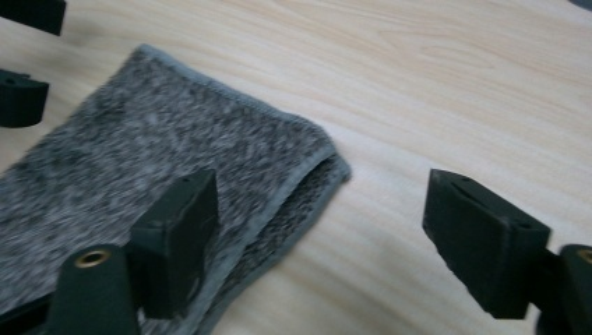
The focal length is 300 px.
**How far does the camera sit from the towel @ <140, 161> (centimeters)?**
15.0 centimeters

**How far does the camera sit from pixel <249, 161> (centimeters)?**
14.0 centimeters

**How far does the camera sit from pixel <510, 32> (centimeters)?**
16.5 centimeters

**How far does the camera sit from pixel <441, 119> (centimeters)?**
14.7 centimeters

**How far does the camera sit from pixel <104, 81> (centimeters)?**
18.6 centimeters

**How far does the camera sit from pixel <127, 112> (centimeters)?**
16.0 centimeters

